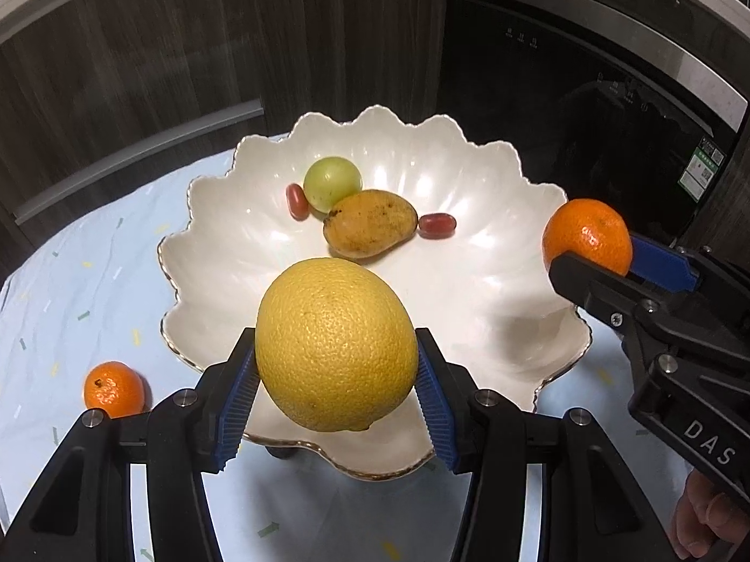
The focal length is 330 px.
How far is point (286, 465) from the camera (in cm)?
17.0
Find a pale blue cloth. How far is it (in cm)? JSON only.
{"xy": [69, 272], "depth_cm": 26.5}
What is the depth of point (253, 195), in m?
0.272
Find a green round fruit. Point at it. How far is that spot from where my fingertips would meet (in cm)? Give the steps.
Where the fingertips would meet: pixel (334, 336), depth ≈ 13.1 cm
Green round fruit: pixel (333, 183), depth ≈ 25.8 cm
Forward = object depth − fingertip depth = 25.8 − 13.1 = 12.7 cm
Right of the fingertips ≈ -0.1 cm
Down from the fingertips ≈ -8.8 cm
Total distance = √(forward² + right² + down²) = √(12.7² + (-0.1)² + (-8.8)²) = 15.5 cm
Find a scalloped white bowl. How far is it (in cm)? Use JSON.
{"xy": [474, 185], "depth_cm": 26.6}
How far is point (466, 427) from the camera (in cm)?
6.8
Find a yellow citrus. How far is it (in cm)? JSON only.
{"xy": [337, 342], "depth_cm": 8.5}
